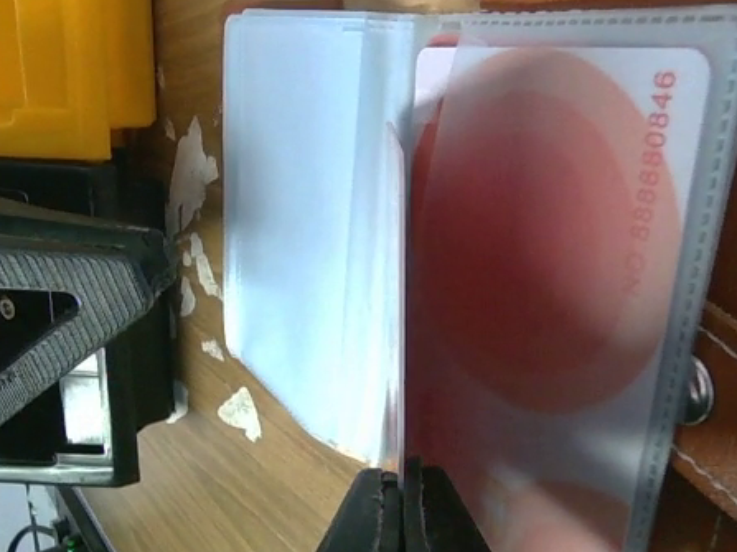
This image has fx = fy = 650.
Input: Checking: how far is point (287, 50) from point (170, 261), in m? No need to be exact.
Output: I'd say 0.06 m.
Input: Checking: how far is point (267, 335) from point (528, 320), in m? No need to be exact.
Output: I'd say 0.09 m.
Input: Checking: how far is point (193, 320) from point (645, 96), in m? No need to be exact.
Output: I'd say 0.20 m.
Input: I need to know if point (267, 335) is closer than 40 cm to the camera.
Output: Yes
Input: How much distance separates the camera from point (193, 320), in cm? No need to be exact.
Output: Roughly 24 cm from the viewpoint.
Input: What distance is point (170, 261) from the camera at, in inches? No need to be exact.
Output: The camera is 7 in from point (170, 261).
